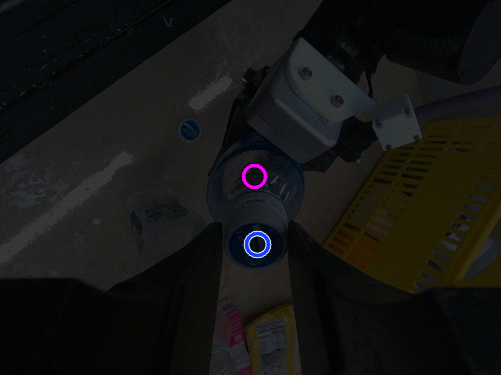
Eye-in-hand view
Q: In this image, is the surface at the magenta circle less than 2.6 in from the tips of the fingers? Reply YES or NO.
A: YES.
